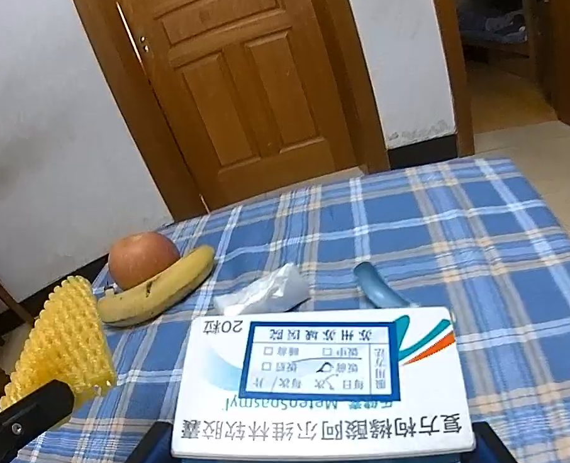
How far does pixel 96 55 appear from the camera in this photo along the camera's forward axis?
1.301m

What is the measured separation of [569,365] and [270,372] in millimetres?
192

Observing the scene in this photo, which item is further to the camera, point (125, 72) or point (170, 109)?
point (170, 109)

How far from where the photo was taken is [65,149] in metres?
1.465

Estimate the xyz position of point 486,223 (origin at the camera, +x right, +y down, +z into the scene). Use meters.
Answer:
(0.179, -0.015, 0.315)

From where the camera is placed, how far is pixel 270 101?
1.733 meters

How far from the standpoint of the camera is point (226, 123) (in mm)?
1769

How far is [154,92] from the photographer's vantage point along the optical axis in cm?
165.2

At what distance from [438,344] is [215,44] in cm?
176.5

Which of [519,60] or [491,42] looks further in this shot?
[491,42]

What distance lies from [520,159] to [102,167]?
1.860m

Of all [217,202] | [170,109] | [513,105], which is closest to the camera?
[170,109]

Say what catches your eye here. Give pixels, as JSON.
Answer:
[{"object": "crumpled clear plastic scrap", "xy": [265, 287]}]

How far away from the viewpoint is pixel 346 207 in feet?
1.349

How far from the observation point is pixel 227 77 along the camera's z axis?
166.3 cm

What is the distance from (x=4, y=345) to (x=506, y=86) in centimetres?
391.7

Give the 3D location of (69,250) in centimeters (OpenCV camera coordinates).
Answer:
(-105.8, 3.5, 169.7)

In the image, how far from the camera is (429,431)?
87 mm
